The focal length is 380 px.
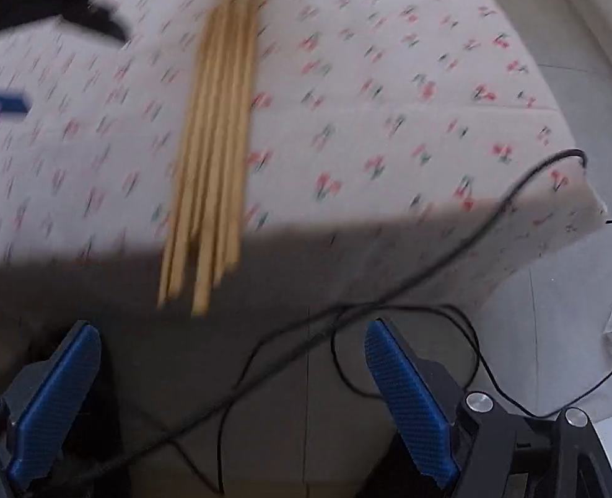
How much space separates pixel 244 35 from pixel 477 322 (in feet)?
1.310

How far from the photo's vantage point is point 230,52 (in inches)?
9.75

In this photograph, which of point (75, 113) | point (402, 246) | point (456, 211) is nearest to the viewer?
point (456, 211)

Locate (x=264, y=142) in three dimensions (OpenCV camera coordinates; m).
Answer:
(-0.024, -0.064, 0.225)

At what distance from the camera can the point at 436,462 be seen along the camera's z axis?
0.229 ft

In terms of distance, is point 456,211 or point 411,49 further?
point 411,49

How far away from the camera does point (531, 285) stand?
441 millimetres

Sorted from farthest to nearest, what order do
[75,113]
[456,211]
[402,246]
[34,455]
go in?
1. [75,113]
2. [402,246]
3. [456,211]
4. [34,455]

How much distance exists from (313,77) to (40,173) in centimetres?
21.7

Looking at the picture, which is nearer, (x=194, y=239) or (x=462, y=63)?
(x=194, y=239)

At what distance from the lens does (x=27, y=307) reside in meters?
0.317

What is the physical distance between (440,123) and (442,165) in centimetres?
3.0

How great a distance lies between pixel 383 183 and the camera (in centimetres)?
21.2

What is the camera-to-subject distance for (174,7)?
0.279m

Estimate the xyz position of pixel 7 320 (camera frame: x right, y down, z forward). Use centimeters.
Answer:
(-34.2, 9.2, 34.1)

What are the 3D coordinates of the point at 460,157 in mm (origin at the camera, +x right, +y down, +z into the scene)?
(95, -52, 213)

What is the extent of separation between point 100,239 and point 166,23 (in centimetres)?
19.9

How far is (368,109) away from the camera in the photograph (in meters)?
0.227

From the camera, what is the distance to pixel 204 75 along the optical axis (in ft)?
0.794

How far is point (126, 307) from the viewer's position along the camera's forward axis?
1.029 feet

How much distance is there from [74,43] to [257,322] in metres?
0.375

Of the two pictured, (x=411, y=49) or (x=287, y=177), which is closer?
(x=287, y=177)

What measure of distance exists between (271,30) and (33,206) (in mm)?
225
